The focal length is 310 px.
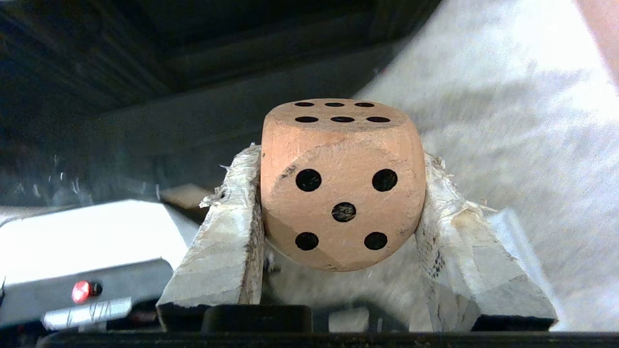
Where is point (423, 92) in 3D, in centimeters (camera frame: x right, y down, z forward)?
(28.6, -21.3, 78.3)

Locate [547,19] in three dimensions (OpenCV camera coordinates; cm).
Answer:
(63.0, -41.8, 81.6)

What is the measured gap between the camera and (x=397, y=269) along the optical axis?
0.710 meters

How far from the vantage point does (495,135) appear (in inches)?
29.97

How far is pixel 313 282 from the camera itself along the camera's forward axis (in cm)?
70.9

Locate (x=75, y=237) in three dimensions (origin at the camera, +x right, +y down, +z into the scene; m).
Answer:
(-0.363, 0.094, 0.477)

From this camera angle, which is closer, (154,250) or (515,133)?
(154,250)

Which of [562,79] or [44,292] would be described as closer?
[44,292]

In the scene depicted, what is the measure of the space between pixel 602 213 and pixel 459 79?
46.2cm

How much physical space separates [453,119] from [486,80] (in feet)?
0.459

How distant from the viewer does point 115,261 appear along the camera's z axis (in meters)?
0.472

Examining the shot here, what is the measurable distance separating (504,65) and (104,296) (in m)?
0.990

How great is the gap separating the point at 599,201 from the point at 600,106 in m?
0.244

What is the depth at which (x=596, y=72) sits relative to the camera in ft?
2.589

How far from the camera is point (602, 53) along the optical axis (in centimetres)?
80.0

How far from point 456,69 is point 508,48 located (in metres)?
0.153

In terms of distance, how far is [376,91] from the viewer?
78.1 cm

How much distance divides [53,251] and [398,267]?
2.133ft

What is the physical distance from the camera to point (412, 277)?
0.705m

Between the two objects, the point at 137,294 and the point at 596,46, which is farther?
the point at 596,46

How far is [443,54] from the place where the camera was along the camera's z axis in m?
0.800
